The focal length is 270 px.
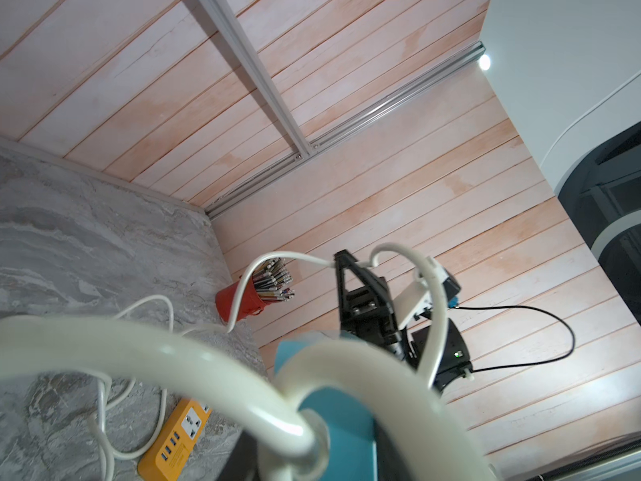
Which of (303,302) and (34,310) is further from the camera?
(303,302)

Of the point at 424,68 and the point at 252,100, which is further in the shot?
the point at 424,68

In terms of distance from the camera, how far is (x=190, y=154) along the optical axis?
0.67 meters

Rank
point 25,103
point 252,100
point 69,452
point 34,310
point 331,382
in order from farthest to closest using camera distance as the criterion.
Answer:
1. point 252,100
2. point 25,103
3. point 34,310
4. point 69,452
5. point 331,382

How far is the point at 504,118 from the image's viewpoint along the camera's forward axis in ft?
2.47

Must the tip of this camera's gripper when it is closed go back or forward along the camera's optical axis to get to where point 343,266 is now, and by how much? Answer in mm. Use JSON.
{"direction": "forward", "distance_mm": 229}

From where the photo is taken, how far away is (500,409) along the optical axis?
0.68 metres

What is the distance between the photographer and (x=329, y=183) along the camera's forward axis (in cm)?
85.1

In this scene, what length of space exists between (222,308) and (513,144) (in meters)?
0.89

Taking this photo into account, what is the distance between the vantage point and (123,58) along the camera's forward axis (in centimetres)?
42.3

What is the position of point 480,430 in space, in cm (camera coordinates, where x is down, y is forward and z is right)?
(46.7, 68.4, 42.2)

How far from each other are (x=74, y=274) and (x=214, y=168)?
41.4 centimetres

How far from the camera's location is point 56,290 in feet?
1.27

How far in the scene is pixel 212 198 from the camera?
34.27 inches

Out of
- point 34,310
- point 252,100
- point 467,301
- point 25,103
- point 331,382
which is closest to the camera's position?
point 331,382

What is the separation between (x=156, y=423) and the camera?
428mm

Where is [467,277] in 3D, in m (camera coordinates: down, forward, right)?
(0.100, 0.746, 0.416)

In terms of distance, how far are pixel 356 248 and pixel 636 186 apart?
2598 mm

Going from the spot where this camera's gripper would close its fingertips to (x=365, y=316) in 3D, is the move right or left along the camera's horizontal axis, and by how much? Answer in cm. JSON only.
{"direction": "right", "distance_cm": 5.2}

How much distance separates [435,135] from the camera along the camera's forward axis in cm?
79.2

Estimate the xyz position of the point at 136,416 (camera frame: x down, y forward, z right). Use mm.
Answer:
(247, 407, -276)

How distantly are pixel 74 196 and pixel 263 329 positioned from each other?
56.1 centimetres

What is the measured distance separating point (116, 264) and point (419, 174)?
0.76 m

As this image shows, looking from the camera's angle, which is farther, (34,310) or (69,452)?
(34,310)

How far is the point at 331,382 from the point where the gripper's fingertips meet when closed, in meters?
0.04

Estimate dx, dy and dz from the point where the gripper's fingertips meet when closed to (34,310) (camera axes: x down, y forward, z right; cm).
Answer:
(3.2, 26.1, -37.0)

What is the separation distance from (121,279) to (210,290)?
0.23 m
